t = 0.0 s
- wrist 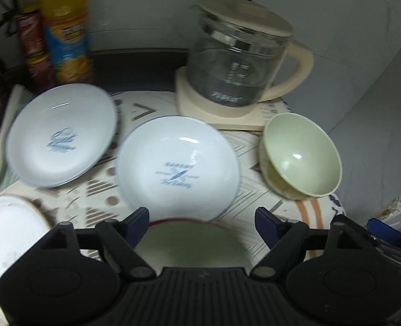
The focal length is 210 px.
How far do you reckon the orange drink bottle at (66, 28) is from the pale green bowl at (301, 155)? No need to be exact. It comes to 18 inches.
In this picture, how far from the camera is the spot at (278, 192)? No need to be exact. Roughly 13 inches from the viewpoint.
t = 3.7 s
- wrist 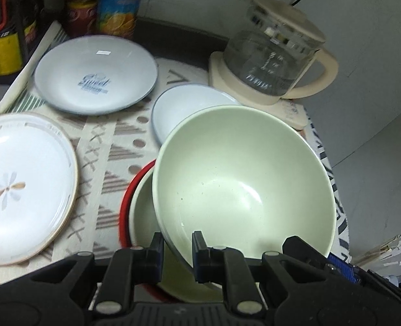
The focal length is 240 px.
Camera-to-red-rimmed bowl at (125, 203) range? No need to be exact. 8 inches from the camera.
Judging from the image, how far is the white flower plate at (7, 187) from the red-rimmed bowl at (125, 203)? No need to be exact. approx 7 inches
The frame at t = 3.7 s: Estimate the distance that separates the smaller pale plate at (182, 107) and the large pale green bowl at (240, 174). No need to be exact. I get 8 inches.
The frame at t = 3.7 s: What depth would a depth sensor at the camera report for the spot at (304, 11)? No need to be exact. About 17 inches from the camera.
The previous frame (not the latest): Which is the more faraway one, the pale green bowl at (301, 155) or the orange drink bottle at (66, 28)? The pale green bowl, by depth.
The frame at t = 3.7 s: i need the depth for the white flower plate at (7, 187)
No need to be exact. Roughly 9 inches from the viewpoint.
